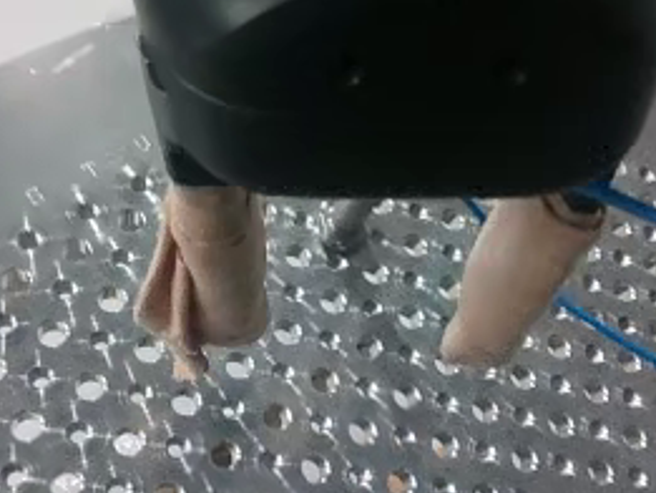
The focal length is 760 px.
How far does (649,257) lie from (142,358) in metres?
0.201

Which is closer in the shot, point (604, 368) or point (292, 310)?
point (292, 310)

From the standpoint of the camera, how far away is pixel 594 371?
10.87 inches

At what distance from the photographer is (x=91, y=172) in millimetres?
257

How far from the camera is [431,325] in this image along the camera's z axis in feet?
0.873

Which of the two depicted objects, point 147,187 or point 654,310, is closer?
point 147,187

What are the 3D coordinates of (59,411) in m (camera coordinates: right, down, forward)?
(-0.079, 0.048, 0.222)

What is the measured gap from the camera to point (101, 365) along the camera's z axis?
0.231 meters

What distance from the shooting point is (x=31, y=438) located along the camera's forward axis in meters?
0.217

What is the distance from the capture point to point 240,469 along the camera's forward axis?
229 mm

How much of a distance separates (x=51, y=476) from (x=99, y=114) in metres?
0.123

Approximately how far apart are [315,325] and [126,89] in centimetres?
10.8

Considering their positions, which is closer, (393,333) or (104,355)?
(104,355)

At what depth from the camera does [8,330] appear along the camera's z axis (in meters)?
0.228

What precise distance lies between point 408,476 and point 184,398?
0.075 m

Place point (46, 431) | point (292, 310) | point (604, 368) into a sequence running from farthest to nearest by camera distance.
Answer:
point (604, 368)
point (292, 310)
point (46, 431)

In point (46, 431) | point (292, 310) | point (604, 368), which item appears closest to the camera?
point (46, 431)

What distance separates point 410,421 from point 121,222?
0.116 meters

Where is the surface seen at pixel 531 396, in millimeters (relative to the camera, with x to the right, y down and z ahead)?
(71, 52, 265)

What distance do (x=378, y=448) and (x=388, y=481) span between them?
10 millimetres

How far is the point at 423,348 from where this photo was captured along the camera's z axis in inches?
10.31

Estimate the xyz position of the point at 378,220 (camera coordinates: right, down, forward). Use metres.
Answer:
(0.018, -0.010, 0.279)

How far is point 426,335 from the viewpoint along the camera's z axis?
0.867 feet
